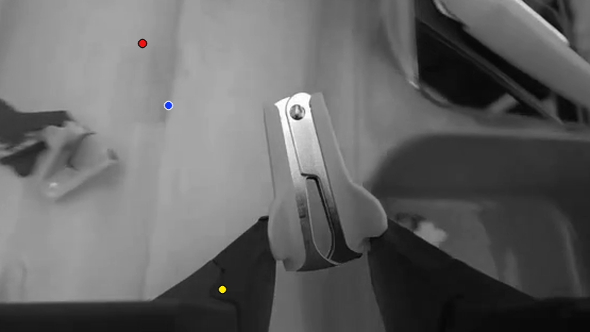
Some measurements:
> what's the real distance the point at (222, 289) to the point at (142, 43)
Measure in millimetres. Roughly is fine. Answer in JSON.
{"result_mm": 285}
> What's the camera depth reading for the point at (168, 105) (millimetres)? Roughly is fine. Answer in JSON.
{"result_mm": 281}
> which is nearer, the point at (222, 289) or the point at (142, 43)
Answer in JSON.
{"result": "point at (222, 289)"}
